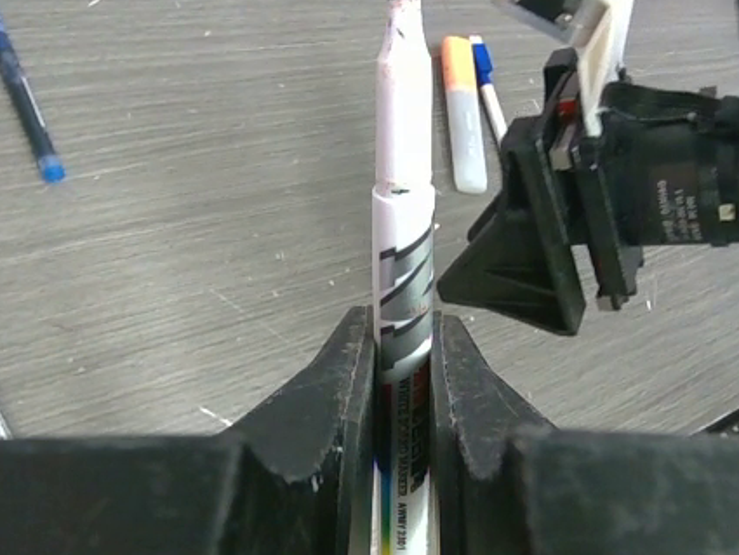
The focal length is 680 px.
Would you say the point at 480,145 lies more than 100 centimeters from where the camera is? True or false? false
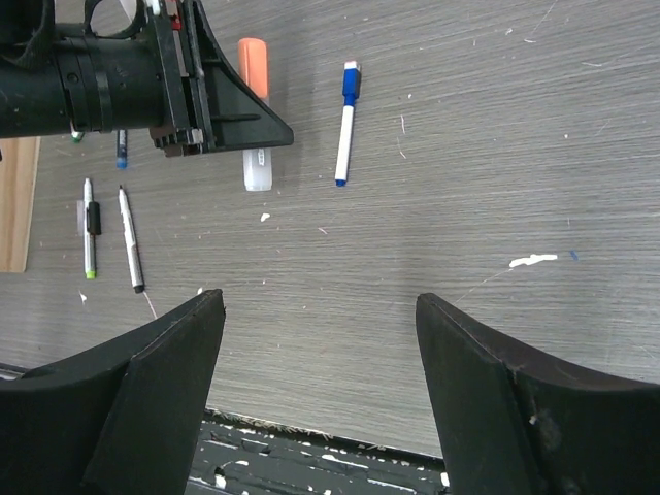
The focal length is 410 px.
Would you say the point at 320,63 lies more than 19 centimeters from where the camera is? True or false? true
